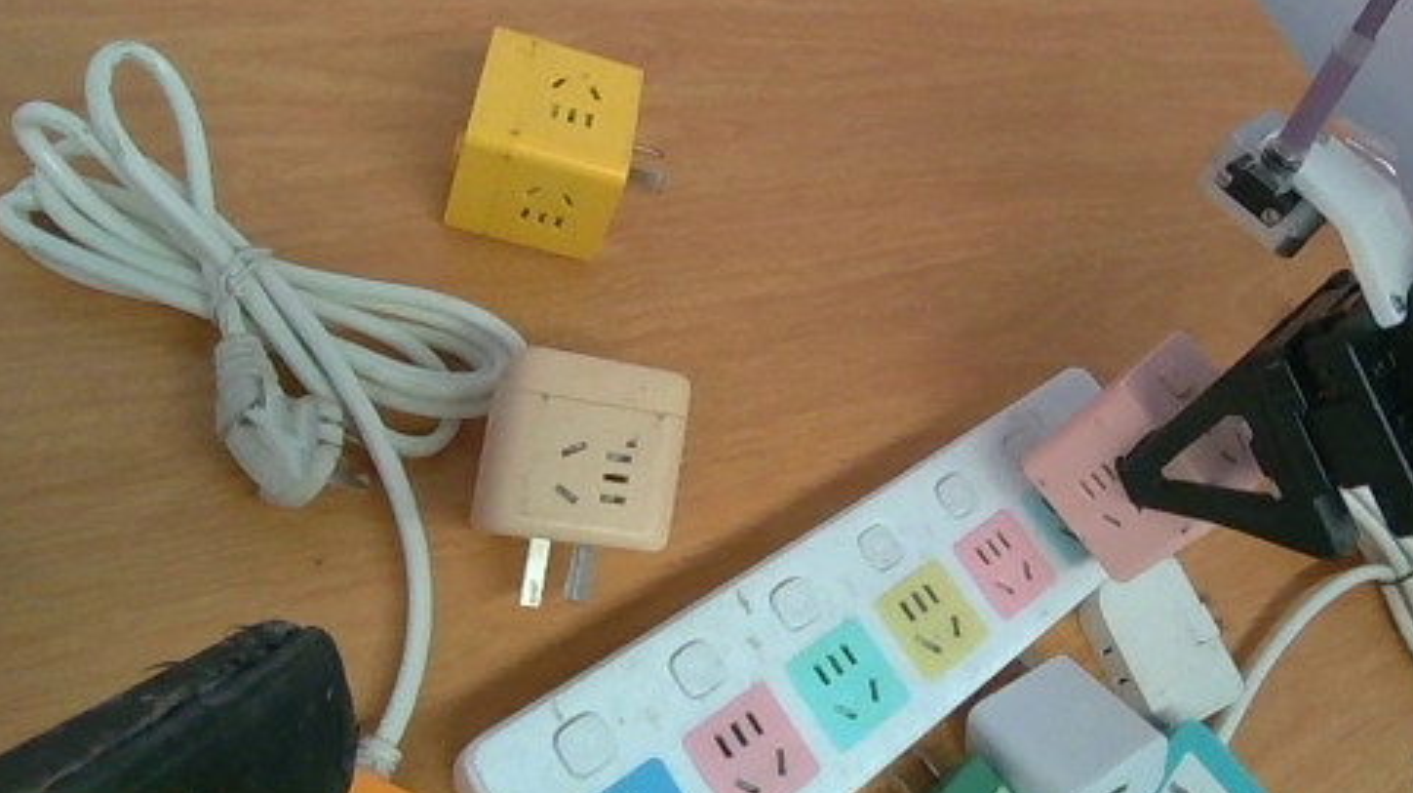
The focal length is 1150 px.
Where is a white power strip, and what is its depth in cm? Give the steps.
Position in the image: (665, 776)
Opposite edges: (741, 580), (865, 779)
Apparent size = √((865 − 741)² + (779 − 580)²) = 234 px
Actual size ≈ 7.4 cm
Distance from the camera = focal length × actual size / apparent size = 1150 × 7.4 / 234 = 36.4 cm
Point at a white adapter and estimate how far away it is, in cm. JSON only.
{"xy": [1069, 747], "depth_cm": 39.1}
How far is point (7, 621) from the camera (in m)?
0.314
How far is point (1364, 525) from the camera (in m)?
0.537
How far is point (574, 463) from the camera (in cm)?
34.8
